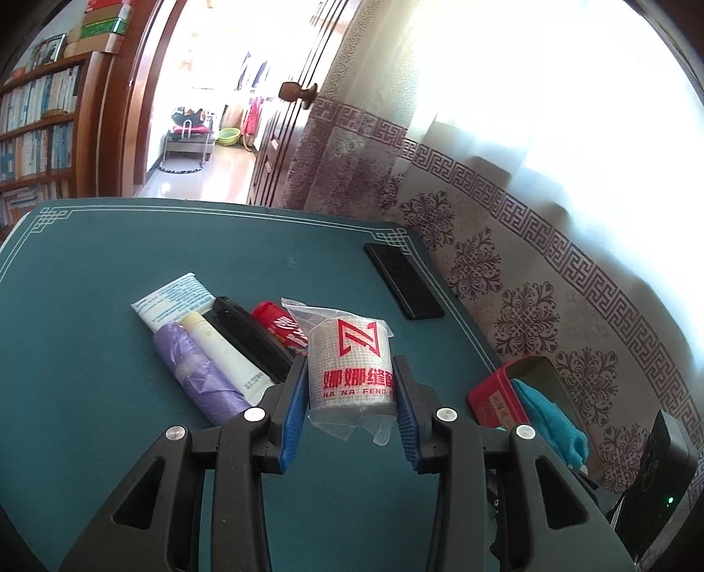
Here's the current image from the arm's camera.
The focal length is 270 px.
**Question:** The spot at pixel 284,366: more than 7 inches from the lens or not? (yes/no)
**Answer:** yes

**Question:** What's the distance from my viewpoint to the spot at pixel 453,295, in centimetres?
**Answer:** 47.1 centimetres

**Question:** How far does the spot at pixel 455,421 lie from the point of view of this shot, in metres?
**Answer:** 0.071 metres

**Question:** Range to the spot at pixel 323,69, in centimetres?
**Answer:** 43.1 centimetres

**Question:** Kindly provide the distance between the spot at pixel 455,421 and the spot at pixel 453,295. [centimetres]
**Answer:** 43.3 centimetres

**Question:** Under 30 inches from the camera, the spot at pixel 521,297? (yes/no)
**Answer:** yes

